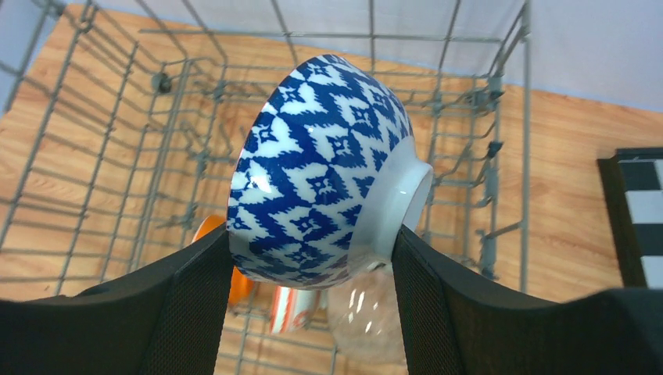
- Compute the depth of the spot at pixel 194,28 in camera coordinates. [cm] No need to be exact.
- 57 cm
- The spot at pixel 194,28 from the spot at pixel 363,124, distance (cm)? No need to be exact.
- 57 cm
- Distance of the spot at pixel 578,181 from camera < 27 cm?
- no
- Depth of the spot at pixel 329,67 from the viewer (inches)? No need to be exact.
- 5 in
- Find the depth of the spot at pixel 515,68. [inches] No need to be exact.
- 17 in
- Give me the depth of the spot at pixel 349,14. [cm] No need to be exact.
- 44 cm
